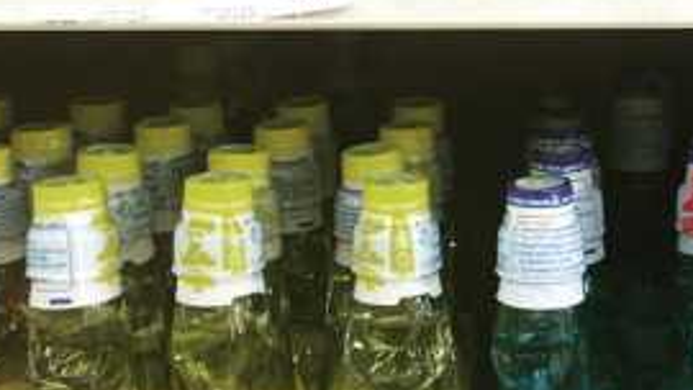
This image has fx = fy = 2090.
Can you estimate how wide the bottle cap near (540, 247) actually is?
3.0 centimetres
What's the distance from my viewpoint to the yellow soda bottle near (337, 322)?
83.8 centimetres
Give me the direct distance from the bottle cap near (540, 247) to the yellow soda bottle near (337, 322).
14.0 centimetres
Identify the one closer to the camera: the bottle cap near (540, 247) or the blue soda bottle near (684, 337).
the bottle cap
